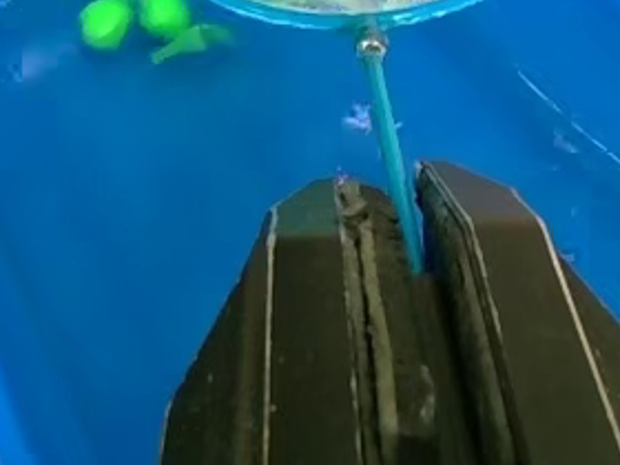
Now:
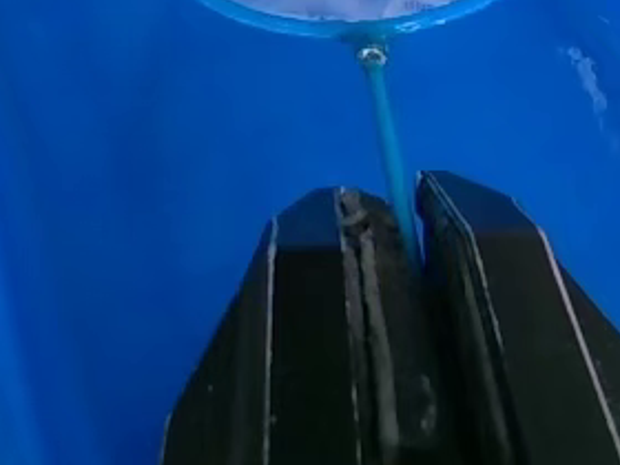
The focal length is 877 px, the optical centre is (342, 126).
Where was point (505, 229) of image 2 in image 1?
on the gripper
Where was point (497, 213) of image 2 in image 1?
on the gripper
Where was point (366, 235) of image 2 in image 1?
on the gripper
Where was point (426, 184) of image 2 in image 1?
on the gripper
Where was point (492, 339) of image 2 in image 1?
on the gripper
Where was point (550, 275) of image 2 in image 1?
on the gripper
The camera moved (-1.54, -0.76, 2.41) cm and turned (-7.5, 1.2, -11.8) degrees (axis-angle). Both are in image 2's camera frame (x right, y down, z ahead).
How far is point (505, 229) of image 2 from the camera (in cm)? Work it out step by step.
Match in image 1: it moves with the camera, so can't triangulate
Depth: about 7.4 cm
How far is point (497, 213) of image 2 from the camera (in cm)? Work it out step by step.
Match in image 1: it moves with the camera, so can't triangulate
Depth: about 7.7 cm
